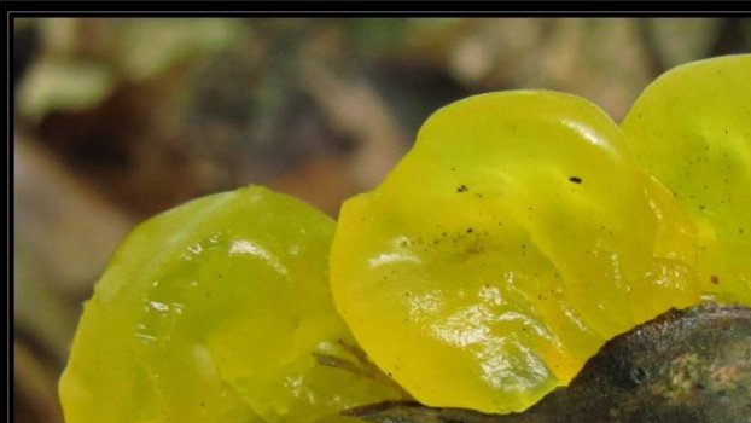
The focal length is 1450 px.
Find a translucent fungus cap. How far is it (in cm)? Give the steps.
Pixel: (508, 250)
Endpoints: (353, 326), (653, 181)
Apparent size = sqrt((653 - 353)^2 + (326 - 181)^2) = 333 px
Actual size ≈ 1.9 cm
Distance from the camera = focal length * actual size / apparent size = 1450 * 1.9 / 333 = 8.3 cm
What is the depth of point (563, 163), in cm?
8.2
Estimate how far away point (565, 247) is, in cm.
8.3
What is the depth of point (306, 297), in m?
0.087
